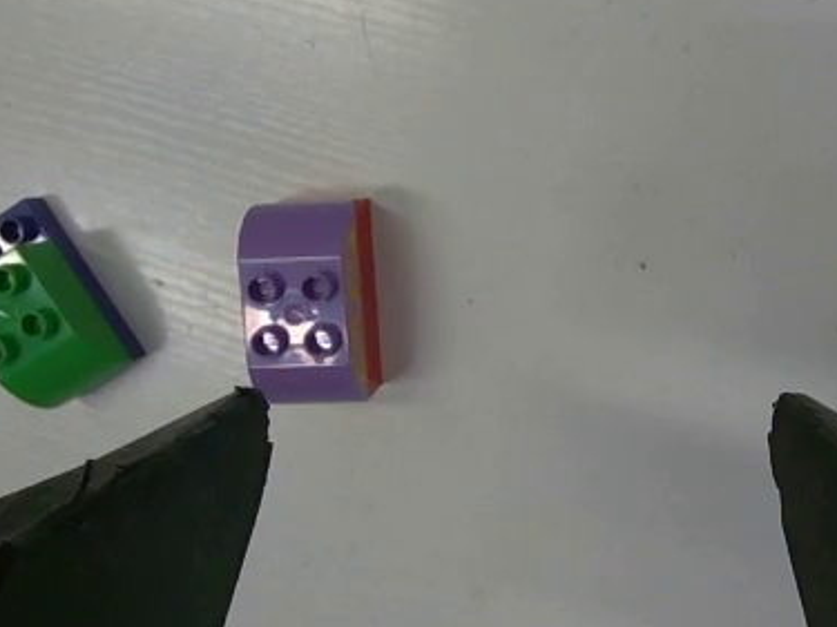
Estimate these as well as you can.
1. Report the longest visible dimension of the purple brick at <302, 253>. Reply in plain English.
Maybe 0.059 metres.
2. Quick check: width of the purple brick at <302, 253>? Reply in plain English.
0.040 metres wide.
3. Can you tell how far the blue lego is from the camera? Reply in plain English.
Its depth is about 0.285 metres.
